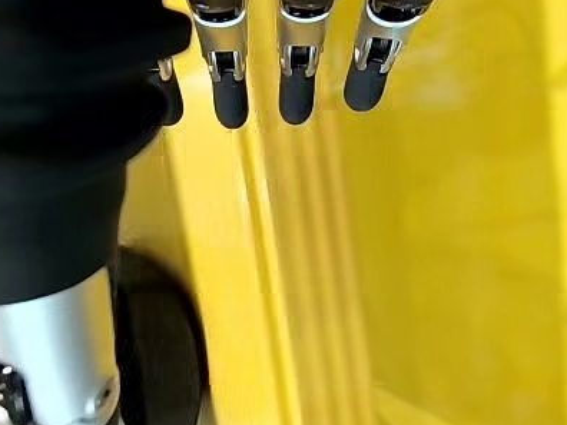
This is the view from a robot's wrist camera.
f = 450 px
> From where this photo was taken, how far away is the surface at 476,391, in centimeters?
45.1 cm
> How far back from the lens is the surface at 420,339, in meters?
0.505 m
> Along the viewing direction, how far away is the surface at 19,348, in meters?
0.068 m
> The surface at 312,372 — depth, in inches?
6.0 in
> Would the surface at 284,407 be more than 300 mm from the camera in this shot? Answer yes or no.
no
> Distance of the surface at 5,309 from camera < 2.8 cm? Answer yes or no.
no
